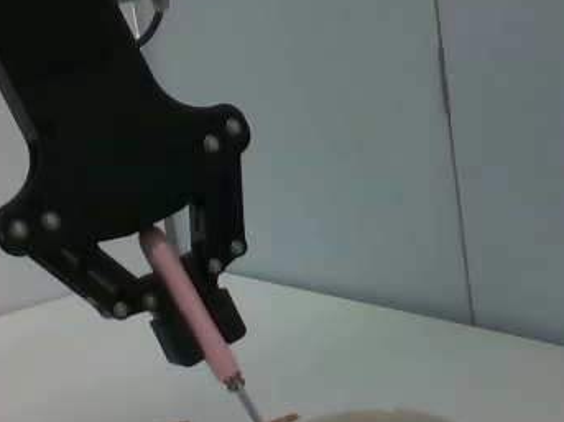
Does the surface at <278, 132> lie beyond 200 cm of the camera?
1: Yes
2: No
2
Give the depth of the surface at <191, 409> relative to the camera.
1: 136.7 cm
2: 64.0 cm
2
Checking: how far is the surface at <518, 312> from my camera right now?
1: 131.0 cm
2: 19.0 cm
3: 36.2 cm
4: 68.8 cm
4
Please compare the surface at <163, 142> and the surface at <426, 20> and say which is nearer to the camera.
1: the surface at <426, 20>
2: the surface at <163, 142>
2
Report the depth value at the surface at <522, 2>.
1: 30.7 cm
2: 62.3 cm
2
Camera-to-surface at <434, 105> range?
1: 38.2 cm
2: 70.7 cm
2
